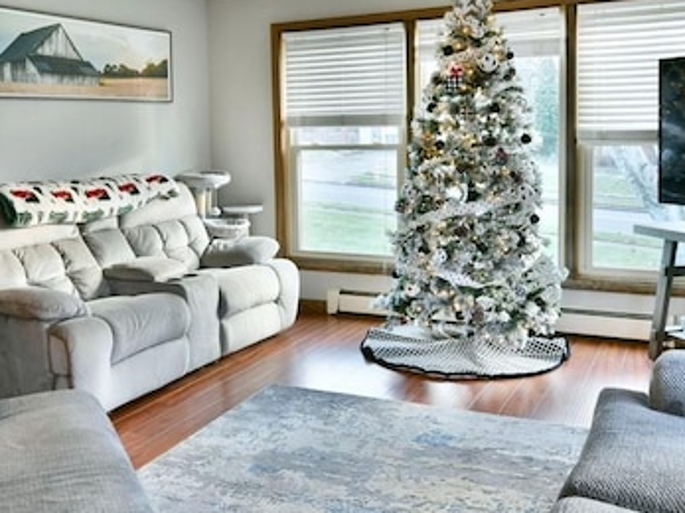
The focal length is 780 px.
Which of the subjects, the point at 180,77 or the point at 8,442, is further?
the point at 180,77

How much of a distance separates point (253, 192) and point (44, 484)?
14.0ft

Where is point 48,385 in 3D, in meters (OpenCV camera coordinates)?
(-1.35, 0.59, 3.52)

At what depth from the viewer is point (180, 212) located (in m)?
5.27

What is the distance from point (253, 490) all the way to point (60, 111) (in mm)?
2789

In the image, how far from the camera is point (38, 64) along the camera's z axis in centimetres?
442

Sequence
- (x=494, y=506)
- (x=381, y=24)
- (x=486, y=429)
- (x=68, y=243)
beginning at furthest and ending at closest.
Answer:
(x=381, y=24)
(x=68, y=243)
(x=486, y=429)
(x=494, y=506)

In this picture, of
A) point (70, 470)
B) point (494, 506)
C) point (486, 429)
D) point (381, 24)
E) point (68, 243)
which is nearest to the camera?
point (70, 470)

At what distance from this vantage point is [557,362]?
15.5 ft

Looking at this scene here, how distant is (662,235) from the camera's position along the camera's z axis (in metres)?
4.38

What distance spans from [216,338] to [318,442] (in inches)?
49.6

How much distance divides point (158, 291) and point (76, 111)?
4.56 feet

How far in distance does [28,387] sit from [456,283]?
2.39 m

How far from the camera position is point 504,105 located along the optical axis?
4.50m

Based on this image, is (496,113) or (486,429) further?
(496,113)

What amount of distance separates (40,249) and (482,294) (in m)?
2.50

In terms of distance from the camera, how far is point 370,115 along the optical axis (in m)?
5.61

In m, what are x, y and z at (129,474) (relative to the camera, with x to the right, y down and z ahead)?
(-0.57, 0.58, 2.08)

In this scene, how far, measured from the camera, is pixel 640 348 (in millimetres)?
5053

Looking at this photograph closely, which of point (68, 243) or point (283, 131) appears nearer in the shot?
point (68, 243)

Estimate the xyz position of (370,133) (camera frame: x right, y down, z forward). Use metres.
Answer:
(0.20, -0.90, 5.68)

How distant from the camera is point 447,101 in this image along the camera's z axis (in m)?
4.56

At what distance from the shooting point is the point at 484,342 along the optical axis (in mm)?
4761
